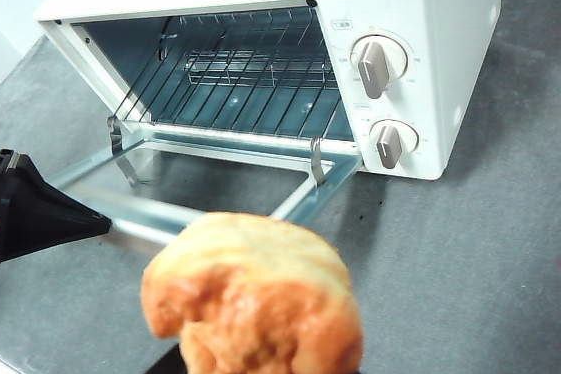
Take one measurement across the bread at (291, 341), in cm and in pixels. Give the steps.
Actual size ≈ 3.5 cm
Edge pixels: (179, 341), (362, 341)
Size in pixels = 362 − 179 = 183 px
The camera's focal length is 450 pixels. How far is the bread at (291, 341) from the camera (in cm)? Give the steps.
Distance from the camera = focal length × actual size ÷ size in pixels = 450 × 3.5 ÷ 183 = 8.6 cm
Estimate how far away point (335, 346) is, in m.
0.080
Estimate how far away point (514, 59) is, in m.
0.435
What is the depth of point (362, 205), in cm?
41.7
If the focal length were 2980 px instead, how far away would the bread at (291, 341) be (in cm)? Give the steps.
Distance from the camera = focal length × actual size ÷ size in pixels = 2980 × 3.5 ÷ 183 = 57.0 cm
